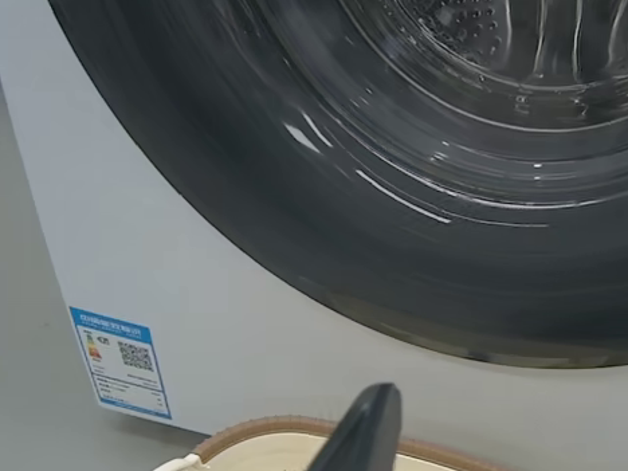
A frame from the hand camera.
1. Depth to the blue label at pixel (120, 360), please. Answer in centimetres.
Around 56.8 centimetres.
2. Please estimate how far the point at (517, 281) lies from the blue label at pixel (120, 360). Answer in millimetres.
Just about 340 millimetres.
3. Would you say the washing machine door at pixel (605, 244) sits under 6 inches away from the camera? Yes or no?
No.
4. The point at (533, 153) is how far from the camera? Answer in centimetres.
36.9 centimetres from the camera.
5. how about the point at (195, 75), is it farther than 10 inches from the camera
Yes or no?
Yes.
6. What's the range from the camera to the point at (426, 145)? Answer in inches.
About 15.2 inches.
